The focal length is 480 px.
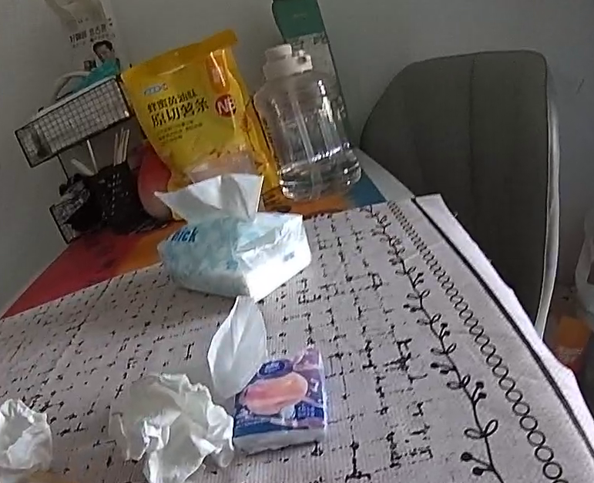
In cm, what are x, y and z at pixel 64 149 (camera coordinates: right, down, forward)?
(-48.0, -22.1, 91.2)

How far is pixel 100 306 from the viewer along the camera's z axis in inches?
21.60

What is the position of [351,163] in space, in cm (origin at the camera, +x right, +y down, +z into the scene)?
(8.1, -11.7, 69.6)

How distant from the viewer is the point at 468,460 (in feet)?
0.697

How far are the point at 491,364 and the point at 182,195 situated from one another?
323 millimetres

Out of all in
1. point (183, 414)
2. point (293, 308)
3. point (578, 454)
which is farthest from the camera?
point (293, 308)

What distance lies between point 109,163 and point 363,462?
85.2 cm

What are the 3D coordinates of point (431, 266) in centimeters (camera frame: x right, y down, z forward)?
(12.1, 1.9, 41.6)

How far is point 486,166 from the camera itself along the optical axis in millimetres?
833

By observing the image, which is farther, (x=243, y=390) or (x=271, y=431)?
(x=243, y=390)

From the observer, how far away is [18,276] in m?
1.130

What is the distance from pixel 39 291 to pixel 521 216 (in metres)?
0.818

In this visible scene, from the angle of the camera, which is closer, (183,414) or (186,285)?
(183,414)

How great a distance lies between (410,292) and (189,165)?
0.483 meters

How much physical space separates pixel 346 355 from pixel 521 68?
688 mm

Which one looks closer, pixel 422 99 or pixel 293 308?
pixel 293 308

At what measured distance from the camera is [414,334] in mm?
327

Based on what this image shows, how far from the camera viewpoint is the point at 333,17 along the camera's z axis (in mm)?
975

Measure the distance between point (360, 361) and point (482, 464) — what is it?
0.400 feet

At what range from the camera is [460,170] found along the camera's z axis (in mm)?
909

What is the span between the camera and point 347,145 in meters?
0.714

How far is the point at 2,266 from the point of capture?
1118 millimetres

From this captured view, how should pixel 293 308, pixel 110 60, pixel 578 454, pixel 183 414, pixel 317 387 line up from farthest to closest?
pixel 110 60 > pixel 293 308 > pixel 317 387 > pixel 183 414 > pixel 578 454
